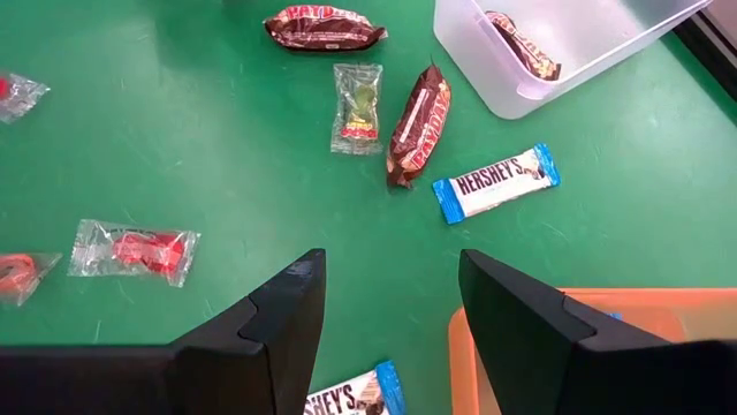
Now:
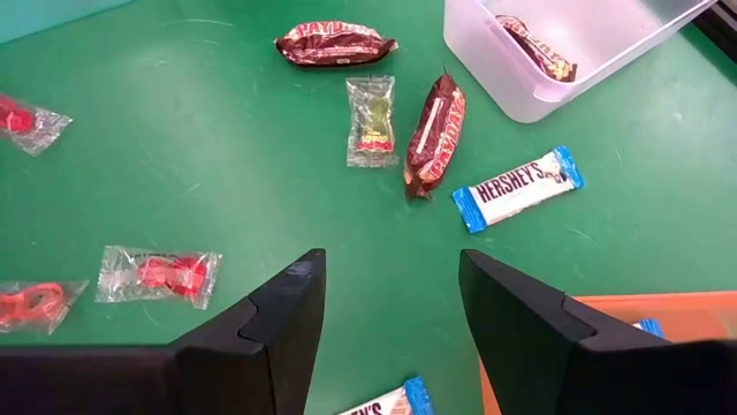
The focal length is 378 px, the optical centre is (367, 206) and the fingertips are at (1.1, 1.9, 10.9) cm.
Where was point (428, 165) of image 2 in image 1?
[411, 154]
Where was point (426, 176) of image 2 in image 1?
[408, 166]
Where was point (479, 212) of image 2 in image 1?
[458, 204]
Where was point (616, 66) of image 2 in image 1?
[599, 68]
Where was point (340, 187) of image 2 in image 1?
[322, 172]
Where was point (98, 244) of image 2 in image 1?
[73, 217]
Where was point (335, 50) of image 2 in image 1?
[325, 34]
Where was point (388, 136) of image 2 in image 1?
[373, 124]
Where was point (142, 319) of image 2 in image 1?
[116, 295]
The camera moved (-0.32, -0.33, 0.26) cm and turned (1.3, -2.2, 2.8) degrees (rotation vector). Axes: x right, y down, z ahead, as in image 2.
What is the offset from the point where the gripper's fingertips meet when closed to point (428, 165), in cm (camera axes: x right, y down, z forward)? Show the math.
Match in image 1: (411, 154)
Lens distortion: small
Corrected for the turn = (411, 154) rotated by (-1.3, 2.2, -2.8) degrees = (423, 160)
Shift in x = 423 - 428 = -5 px, too small to triangulate
Estimated depth ≈ 25.3 cm
Right of the camera = (x - centre x) · depth / focal length = (428 - 367) · 25.3 / 378 = 4.1 cm
Down from the camera = (y - centre y) · depth / focal length = (165 - 206) · 25.3 / 378 = -2.7 cm
From the fingertips = (right, down, depth) - fingertips = (4.1, -2.7, 25.3) - (1.1, 1.9, 10.9) = (3.0, -4.6, 14.4) cm
Would the fingertips close on that exact spot? no
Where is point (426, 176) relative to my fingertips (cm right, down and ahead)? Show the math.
Match in image 1: (408, 166)
Lens distortion: small
Corrected for the turn = (408, 166) rotated by (-1.3, 2.2, -2.8) degrees = (421, 172)
Shift in x = 421 - 426 = -5 px, too small to triangulate
Estimated depth ≈ 25.6 cm
Right of the camera = (x - centre x) · depth / focal length = (426 - 367) · 25.6 / 378 = 4.0 cm
Down from the camera = (y - centre y) · depth / focal length = (176 - 206) · 25.6 / 378 = -2.0 cm
From the fingertips = (right, down, depth) - fingertips = (4.0, -2.0, 25.6) - (1.1, 1.9, 10.9) = (2.9, -3.9, 14.7) cm
Would the fingertips close on that exact spot? no
